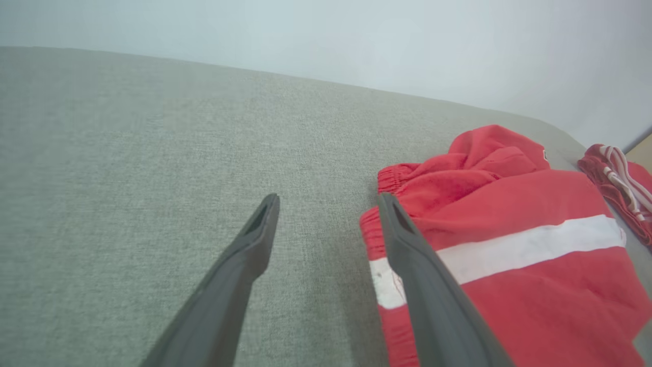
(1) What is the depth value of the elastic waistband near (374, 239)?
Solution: 4.9 in
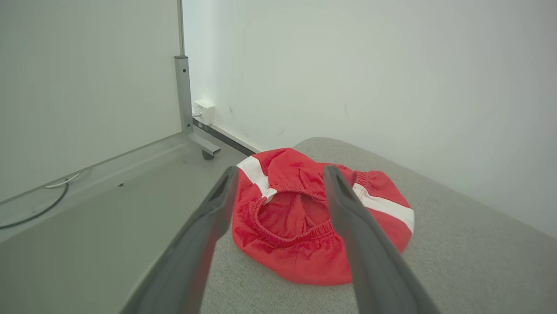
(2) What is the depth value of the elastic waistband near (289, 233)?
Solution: 10.5 in
